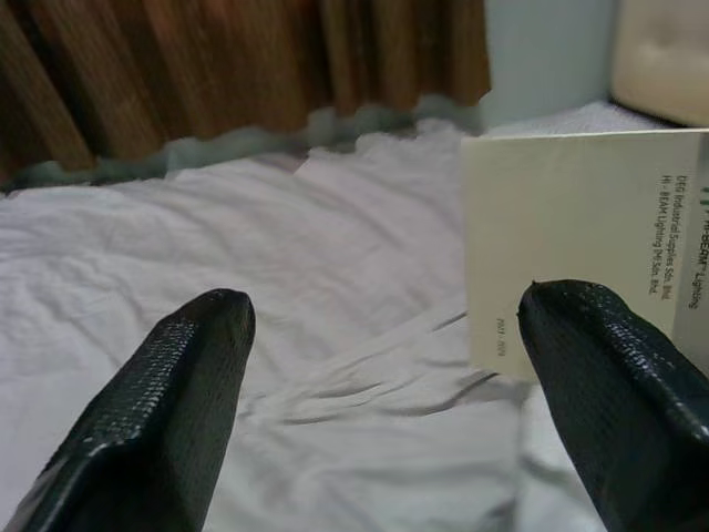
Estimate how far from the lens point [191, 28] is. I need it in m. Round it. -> ~0.94 metres
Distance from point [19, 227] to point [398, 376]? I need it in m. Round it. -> ~0.94 metres
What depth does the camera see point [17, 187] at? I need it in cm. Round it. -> ~108 centimetres
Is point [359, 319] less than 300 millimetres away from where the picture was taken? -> No
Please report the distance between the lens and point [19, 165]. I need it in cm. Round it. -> ~105 centimetres
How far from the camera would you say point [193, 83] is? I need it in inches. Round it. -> ~39 inches
